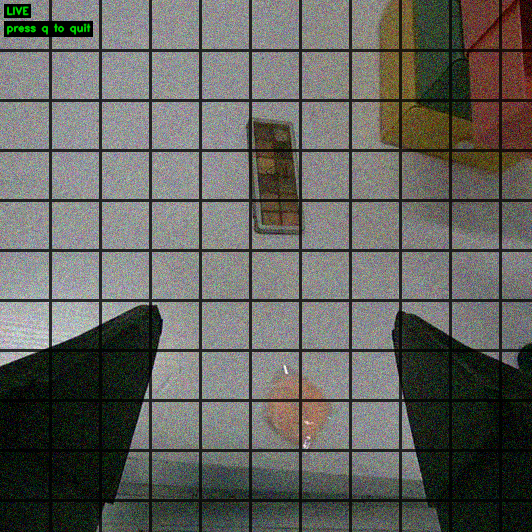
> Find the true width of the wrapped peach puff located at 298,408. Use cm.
6.3 cm
